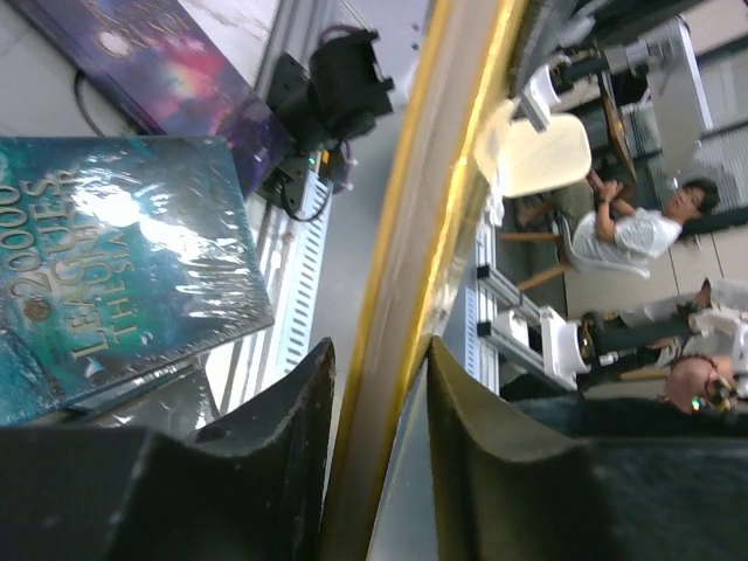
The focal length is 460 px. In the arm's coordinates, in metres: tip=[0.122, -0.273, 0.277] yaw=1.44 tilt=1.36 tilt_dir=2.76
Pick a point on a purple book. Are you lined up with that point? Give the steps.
Purple book: pixel (153, 64)
Going straight down, the gripper lands at: (115, 396)
Error right in the picture ≈ -0.021 m, after correcting for the viewing angle (in raw pixels, the point is right of the landing spot)
Error up in the picture ≈ 0.258 m
Picture right, in the arm's axes = (cos(yaw), sin(yaw)) = (cos(1.44), sin(1.44)) = (0.130, 0.991)
Picture up, in the arm's axes = (-sin(yaw), cos(yaw)) = (-0.991, 0.130)
Move = error right · picture right + error up · picture up = -0.021 · (0.130, 0.991) + 0.258 · (-0.991, 0.130) = (-0.258, 0.013) m
Goal = tip + move = (0.122, -0.273) + (-0.258, 0.013) = (-0.136, -0.260) m
Distance to move = √((-0.258)² + 0.013²) = 0.258 m
Lined up (within 0.02 m)? 0.258 ≥ 0.02, so no
